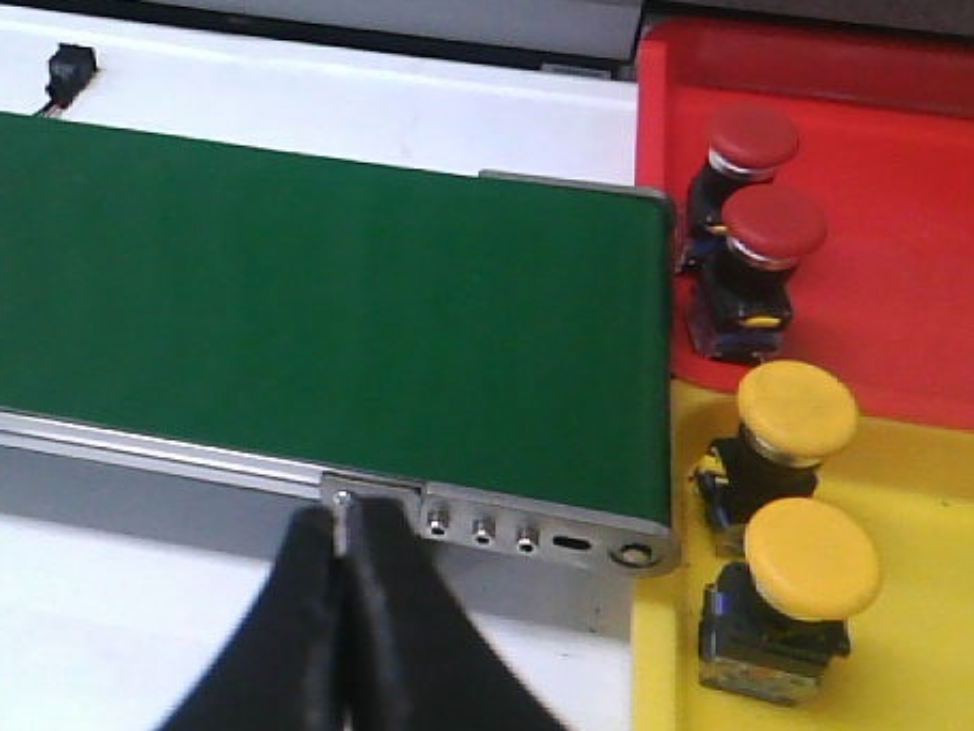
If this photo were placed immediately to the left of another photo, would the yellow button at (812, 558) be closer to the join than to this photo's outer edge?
Yes.
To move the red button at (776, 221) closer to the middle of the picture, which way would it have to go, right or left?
Left.
